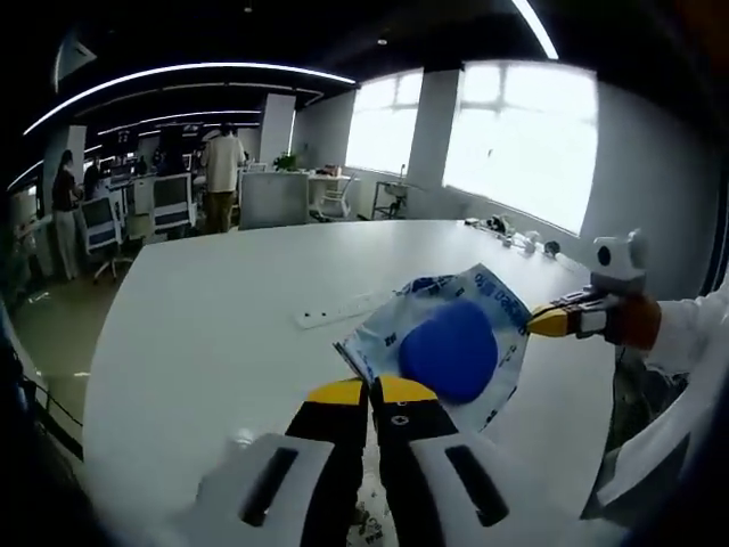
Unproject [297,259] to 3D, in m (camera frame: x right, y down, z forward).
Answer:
(-0.214, -0.035, 0.674)

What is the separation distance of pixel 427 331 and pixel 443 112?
321.6 cm

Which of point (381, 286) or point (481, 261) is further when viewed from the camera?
point (481, 261)

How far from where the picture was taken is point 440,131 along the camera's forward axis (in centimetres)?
258.4

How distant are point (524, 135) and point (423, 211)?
1647mm

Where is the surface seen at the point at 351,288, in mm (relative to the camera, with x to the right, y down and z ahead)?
(-48, 42, 568)

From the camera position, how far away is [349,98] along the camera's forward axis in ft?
13.10

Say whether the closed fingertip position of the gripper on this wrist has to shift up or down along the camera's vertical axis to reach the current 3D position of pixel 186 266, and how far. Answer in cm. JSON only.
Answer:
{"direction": "up", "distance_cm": 6.5}

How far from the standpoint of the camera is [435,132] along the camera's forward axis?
2642 mm

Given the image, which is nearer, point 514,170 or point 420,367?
point 420,367

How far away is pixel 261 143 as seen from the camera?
457.9 centimetres

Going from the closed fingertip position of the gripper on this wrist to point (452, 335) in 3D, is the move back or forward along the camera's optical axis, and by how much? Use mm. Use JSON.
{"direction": "forward", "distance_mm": 37}

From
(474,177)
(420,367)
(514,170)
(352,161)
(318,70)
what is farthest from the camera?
(352,161)

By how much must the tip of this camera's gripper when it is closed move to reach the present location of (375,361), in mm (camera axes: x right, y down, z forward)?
(5, 2, 7)

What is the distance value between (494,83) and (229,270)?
3.11 m

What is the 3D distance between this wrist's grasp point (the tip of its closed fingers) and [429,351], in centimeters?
4.7

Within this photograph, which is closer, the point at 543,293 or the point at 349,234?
the point at 543,293

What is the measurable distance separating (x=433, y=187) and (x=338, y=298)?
8.945ft

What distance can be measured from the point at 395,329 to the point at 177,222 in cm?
247.3

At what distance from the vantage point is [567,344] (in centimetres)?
44.4

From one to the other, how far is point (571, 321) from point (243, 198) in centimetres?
161.0

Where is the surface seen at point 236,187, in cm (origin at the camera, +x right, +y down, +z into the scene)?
(-151.1, -93.6, 226.2)

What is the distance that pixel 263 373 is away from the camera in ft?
1.01

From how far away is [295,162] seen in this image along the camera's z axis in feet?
10.69

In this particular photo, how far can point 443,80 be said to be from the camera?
231.6cm

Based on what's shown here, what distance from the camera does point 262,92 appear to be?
407.3 cm

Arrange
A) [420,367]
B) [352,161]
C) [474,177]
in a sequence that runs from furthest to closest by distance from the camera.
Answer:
[352,161] > [474,177] > [420,367]
